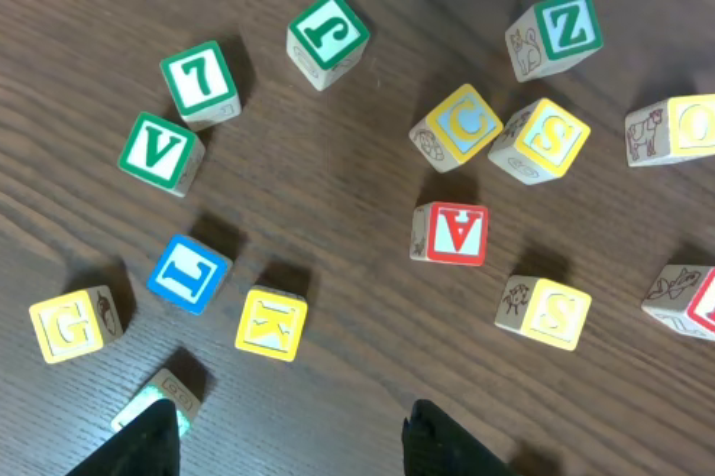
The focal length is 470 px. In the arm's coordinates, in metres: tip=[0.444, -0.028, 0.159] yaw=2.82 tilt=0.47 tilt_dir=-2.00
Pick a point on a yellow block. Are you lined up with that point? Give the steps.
Yellow block: pixel (274, 316)
Going straight down, the gripper lands at: (271, 332)
Offset right in the image ≈ 0.002 m
Offset up in the image ≈ 0.008 m
Image right, in the arm's axes = (cos(yaw), sin(yaw)) = (cos(2.82), sin(2.82)) = (-0.949, 0.316)
Image up, in the arm's axes = (-sin(yaw), cos(yaw)) = (-0.316, -0.949)
Move = offset right × image right + offset up × image up = 0.002 × (-0.949, 0.316) + 0.008 × (-0.316, -0.949) = (-0.004, -0.007) m
Target = tip + move = (0.444, -0.028) + (-0.004, -0.007) = (0.440, -0.035) m
Length of the move = √((-0.004)² + (-0.007)²) = 0.008 m
Lined up (within 0.02 m)? 0.008 < 0.02, so yes
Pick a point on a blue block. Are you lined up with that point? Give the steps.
Blue block: pixel (193, 268)
Going straight down, the gripper lands at: (271, 332)
Offset right in the image ≈ -0.038 m
Offset up in the image ≈ 0.031 m
Image right, in the arm's axes = (cos(yaw), sin(yaw)) = (cos(2.82), sin(2.82)) = (-0.949, 0.316)
Image up, in the arm's axes = (-sin(yaw), cos(yaw)) = (-0.316, -0.949)
Move = offset right × image right + offset up × image up = -0.038 × (-0.949, 0.316) + 0.031 × (-0.316, -0.949) = (0.026, -0.041) m
Target = tip + move = (0.444, -0.028) + (0.026, -0.041) = (0.470, -0.069) m
Length of the move = √(0.026² + (-0.041)²) = 0.049 m
Lined up (within 0.02 m)? 0.049 ≥ 0.02, so no
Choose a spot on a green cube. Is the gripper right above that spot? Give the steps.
Green cube: pixel (164, 149)
Going straight down, the gripper lands at: (271, 332)
Offset right in the image ≈ -0.052 m
Offset up in the image ≈ 0.088 m
Image right, in the arm's axes = (cos(yaw), sin(yaw)) = (cos(2.82), sin(2.82)) = (-0.949, 0.316)
Image up, in the arm's axes = (-sin(yaw), cos(yaw)) = (-0.316, -0.949)
Move = offset right × image right + offset up × image up = -0.052 × (-0.949, 0.316) + 0.088 × (-0.316, -0.949) = (0.022, -0.100) m
Target = tip + move = (0.444, -0.028) + (0.022, -0.100) = (0.466, -0.128) m
Length of the move = √(0.022² + (-0.100)²) = 0.102 m
Lined up (within 0.02 m)? 0.102 ≥ 0.02, so no
